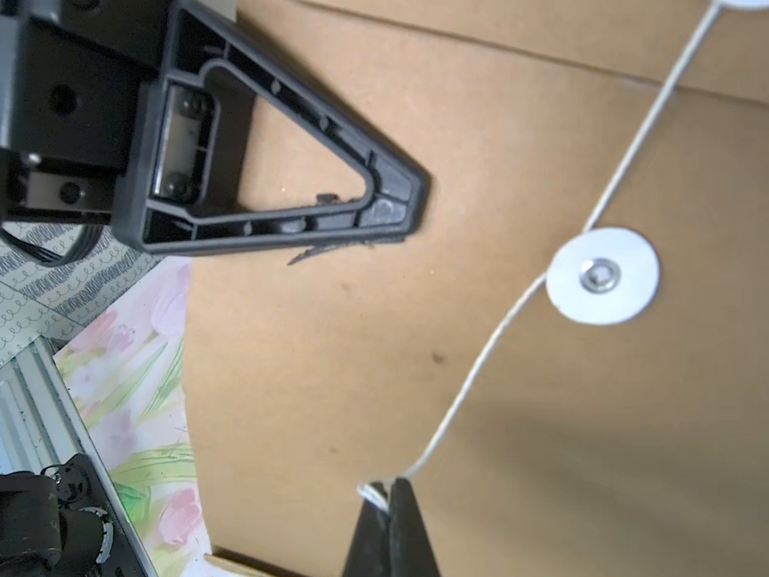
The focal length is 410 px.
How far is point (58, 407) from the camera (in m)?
0.550
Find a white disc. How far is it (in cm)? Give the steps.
Position in the image: (604, 269)
Endpoints: (602, 227), (602, 324)
Span in the image = 324 − 227 = 97 px
Physical span ≈ 2.3 cm
Distance from the camera = focal length × physical span / span in the image = 410 × 2.3 / 97 = 9.7 cm
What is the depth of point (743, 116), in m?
0.078
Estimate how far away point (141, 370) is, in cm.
55.6
